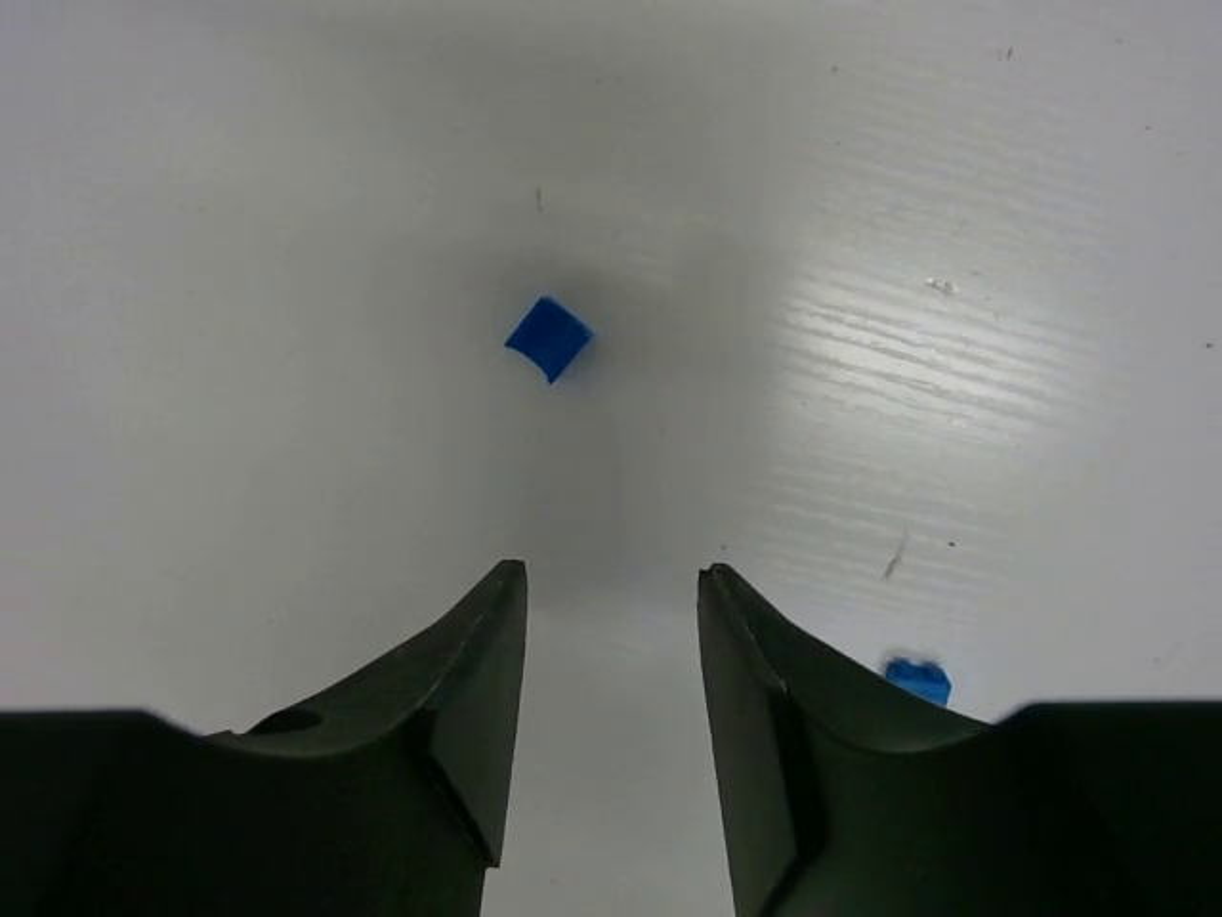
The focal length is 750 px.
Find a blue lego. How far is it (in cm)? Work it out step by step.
Pixel: (548, 335)
Edges: (524, 317), (572, 358)
Size in pixels = √((572 - 524)² + (358 - 317)²) = 63 px
True size ≈ 1.6 cm
Distance = focal length × true size / size in pixels = 750 × 1.6 / 63 = 19.0 cm
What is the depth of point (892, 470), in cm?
19.7
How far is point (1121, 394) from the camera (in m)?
0.186
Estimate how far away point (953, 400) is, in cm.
19.0
